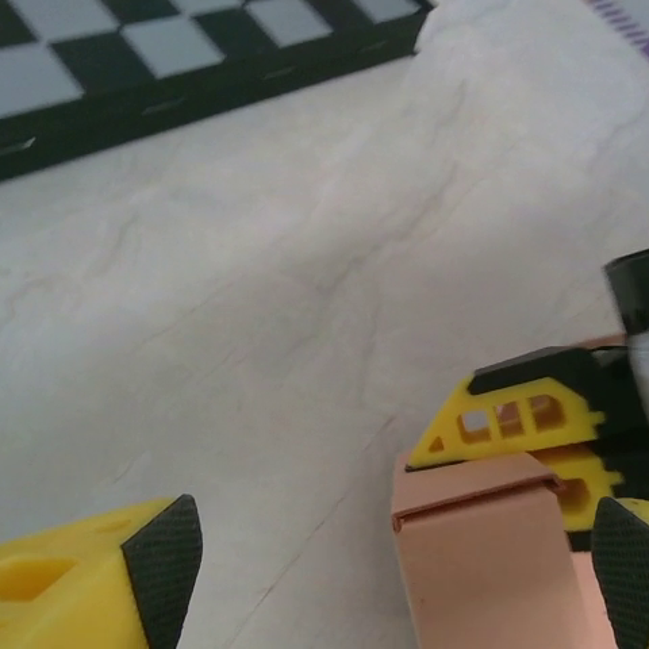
lateral correction for the checkerboard located at 38,53: Left.
L/R of the salmon-orange thin-cardboard paper box located at 479,537 w.r.t. gripper: Right.
fingers to the checkerboard located at 38,53 forward along the gripper's pointing direction: 23 cm.
the salmon-orange thin-cardboard paper box located at 479,537 vertical offset from gripper line, tool frame: 3 cm down.
